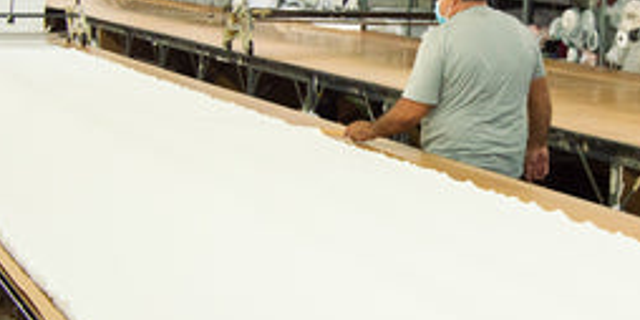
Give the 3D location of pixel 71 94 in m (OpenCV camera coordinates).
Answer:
(-1.13, -0.30, 6.06)

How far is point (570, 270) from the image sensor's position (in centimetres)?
286

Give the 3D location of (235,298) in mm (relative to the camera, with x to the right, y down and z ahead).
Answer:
(-162, 267, 2556)

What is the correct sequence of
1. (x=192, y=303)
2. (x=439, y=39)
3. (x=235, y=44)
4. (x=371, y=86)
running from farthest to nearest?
(x=235, y=44), (x=371, y=86), (x=439, y=39), (x=192, y=303)

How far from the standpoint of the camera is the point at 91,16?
12979 millimetres

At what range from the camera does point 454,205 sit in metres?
3.63

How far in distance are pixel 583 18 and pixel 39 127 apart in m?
6.35

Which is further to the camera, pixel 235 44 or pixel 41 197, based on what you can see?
pixel 235 44

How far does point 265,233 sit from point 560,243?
2.33 ft

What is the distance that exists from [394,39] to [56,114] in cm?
568

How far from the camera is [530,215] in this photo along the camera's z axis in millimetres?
3495

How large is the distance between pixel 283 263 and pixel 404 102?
2285 millimetres

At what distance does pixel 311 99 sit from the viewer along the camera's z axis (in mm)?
8124

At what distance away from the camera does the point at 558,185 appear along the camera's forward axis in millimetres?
7042

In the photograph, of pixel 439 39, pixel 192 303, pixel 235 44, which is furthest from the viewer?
pixel 235 44

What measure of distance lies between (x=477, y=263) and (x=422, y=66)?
87.0 inches

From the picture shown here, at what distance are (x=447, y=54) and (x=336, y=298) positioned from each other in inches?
101

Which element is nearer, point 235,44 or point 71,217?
point 71,217

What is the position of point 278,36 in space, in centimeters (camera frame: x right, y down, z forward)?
(-33, -100, 1062)

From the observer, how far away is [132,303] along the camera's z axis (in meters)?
2.51

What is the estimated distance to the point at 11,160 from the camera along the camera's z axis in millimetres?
4202

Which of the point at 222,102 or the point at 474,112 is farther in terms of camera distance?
the point at 222,102

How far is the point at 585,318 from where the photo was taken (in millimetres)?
2474
